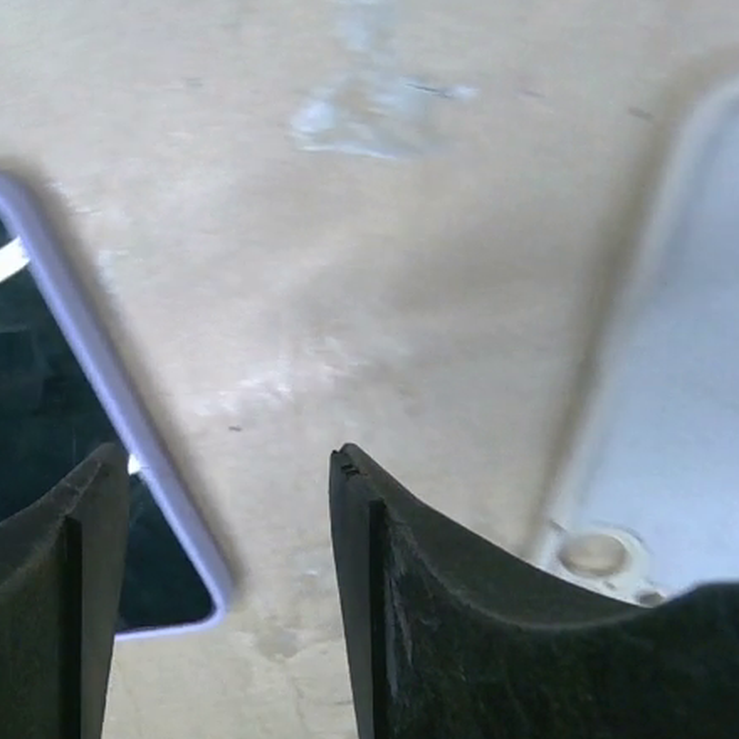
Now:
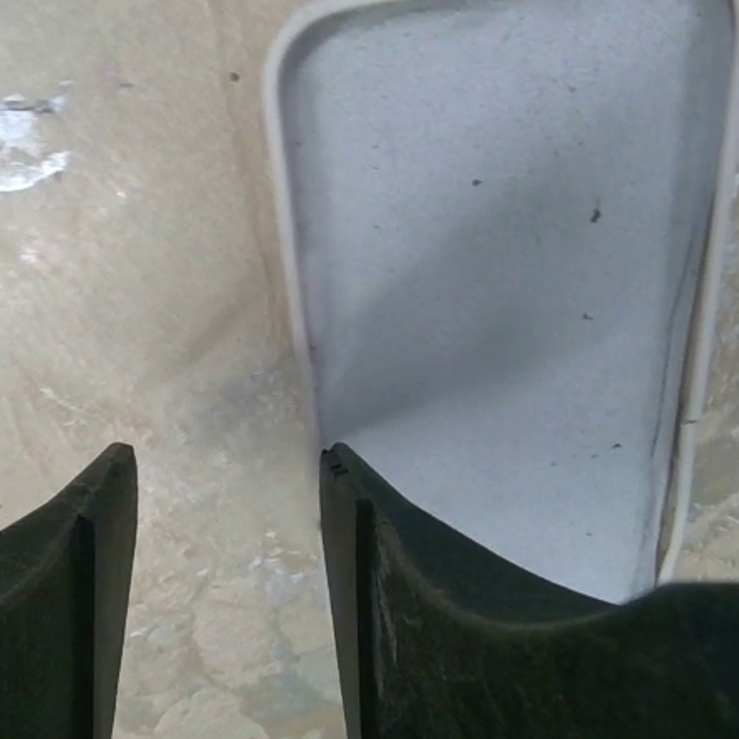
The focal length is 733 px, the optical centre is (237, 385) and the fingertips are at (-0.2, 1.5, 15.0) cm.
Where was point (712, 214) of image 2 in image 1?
out of view
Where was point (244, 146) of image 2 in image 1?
[617, 177]
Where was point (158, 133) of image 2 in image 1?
[543, 144]
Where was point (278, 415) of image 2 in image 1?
[539, 418]
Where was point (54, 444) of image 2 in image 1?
[314, 387]
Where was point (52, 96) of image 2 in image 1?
[459, 85]
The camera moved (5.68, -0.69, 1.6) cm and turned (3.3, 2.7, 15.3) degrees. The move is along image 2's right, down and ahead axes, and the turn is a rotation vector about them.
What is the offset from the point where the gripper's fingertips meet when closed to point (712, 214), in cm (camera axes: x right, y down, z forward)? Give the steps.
Match in image 1: out of view, so can't triangulate
Depth ≈ 13.4 cm
Right of the camera = (x − centre x) × depth / focal length = (712 − 237) × 13.4 / 733 = 8.7 cm
Down from the camera = (y − centre y) × depth / focal length = (214 − 385) × 13.4 / 733 = -3.1 cm
Offset = (right, down, depth) − fingertips = (8.7, -3.1, 13.4) − (-0.2, 1.5, 15.0) = (8.9, -4.6, -1.6) cm
Between the fingers? no
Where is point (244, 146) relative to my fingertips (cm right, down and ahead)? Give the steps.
Match in image 1: (617, 177)
Lens distortion: small
Corrected for the turn = (617, 177) rotated by (-3.3, -2.7, -15.3) degrees = (509, 141)
Shift in x = 509 − 244 = 265 px
Pixels from centre = 509 − 237 = 272 px
Depth = (focal length × move right − pixels from centre × move ahead) / shift = (733 × 5.68 − 272 × 1.6) / 265 = (4163.44 − 435.2) / 265 = 3728.24 / 265 = 14.1 cm
Right of the camera = (x − centre x) × depth / focal length = (244 − 237) × 14.1 / 733 = 0.1 cm
Down from the camera = (y − centre y) × depth / focal length = (146 − 385) × 14.1 / 733 = -4.6 cm
Offset = (right, down, depth) − fingertips = (0.1, -4.6, 14.1) − (-0.2, 1.5, 15.0) = (0.3, -6.1, -0.9) cm
Between the fingers? no
